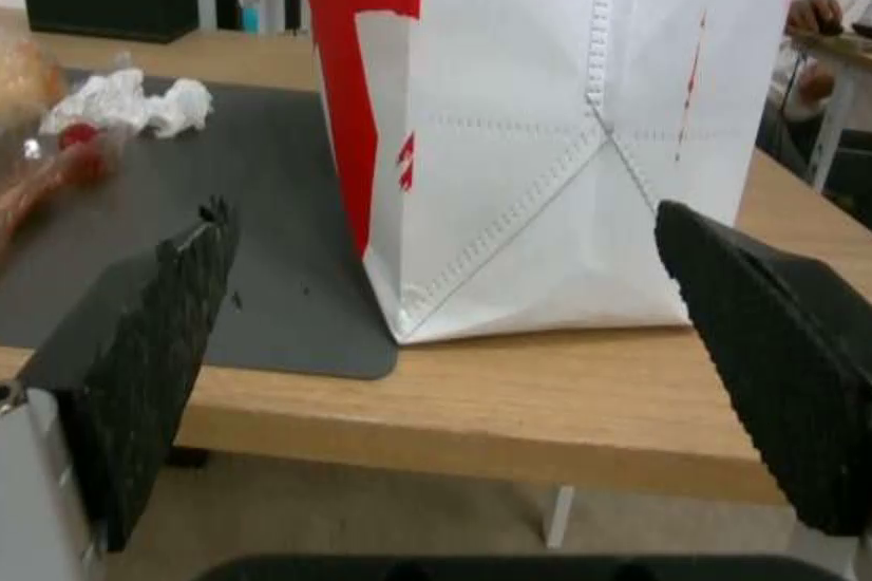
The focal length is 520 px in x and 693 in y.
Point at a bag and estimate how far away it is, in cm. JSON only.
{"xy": [560, 81], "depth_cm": 25.5}
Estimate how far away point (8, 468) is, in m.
0.065
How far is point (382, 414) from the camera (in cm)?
25.1
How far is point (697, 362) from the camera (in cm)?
30.1
